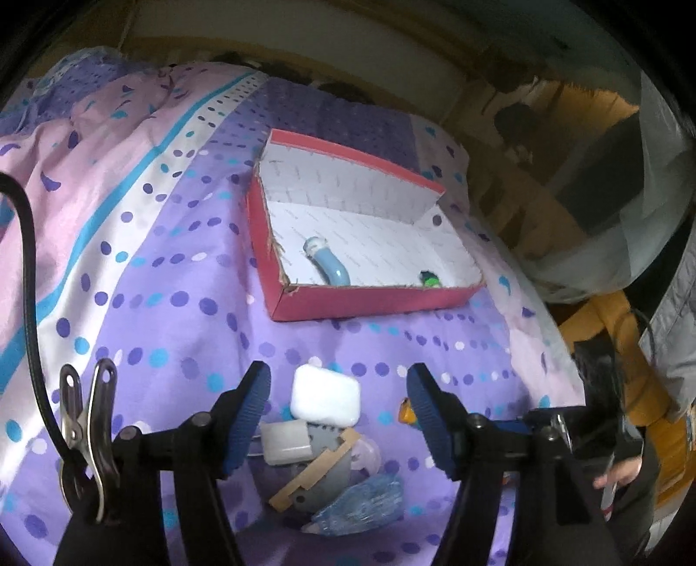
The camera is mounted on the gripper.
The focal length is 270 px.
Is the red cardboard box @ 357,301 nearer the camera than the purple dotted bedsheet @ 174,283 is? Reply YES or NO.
NO
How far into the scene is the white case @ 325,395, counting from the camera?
Approx. 0.177 m
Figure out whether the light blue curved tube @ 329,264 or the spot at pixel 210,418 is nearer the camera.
The spot at pixel 210,418
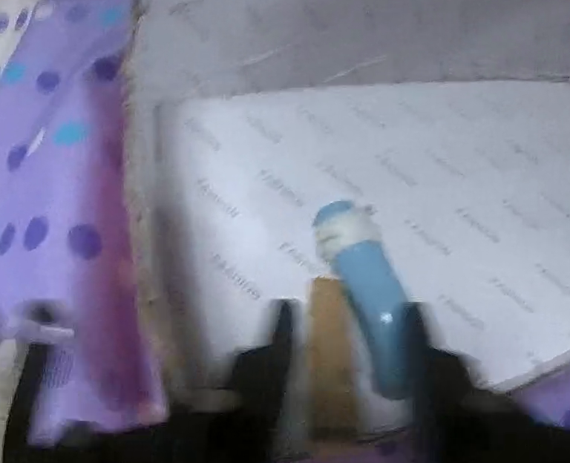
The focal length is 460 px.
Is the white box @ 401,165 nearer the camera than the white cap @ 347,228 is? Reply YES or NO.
NO
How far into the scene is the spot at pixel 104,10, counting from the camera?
Approx. 0.203 m
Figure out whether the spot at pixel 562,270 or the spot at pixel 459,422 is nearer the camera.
The spot at pixel 459,422
